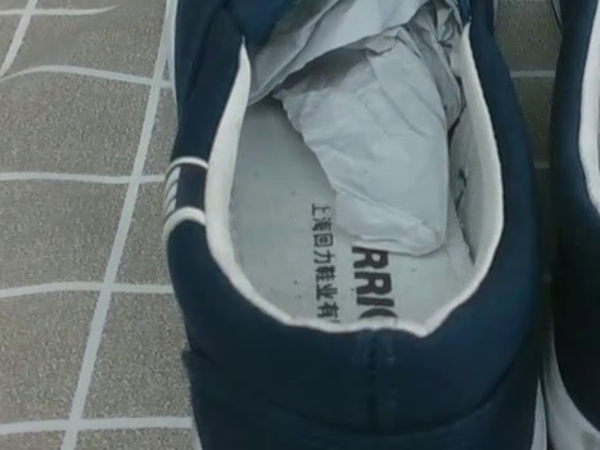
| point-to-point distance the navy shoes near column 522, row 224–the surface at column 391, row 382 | 5 cm |
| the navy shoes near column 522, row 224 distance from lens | 20 cm |
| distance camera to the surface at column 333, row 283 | 25 cm |
